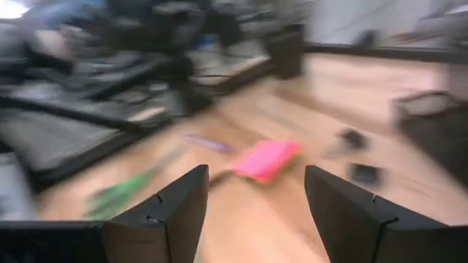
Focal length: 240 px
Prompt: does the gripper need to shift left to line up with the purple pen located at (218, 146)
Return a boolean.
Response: True

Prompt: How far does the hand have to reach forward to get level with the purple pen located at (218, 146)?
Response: About 28.3cm

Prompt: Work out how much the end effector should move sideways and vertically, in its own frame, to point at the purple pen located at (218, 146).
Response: 4.0cm left and 11.1cm down

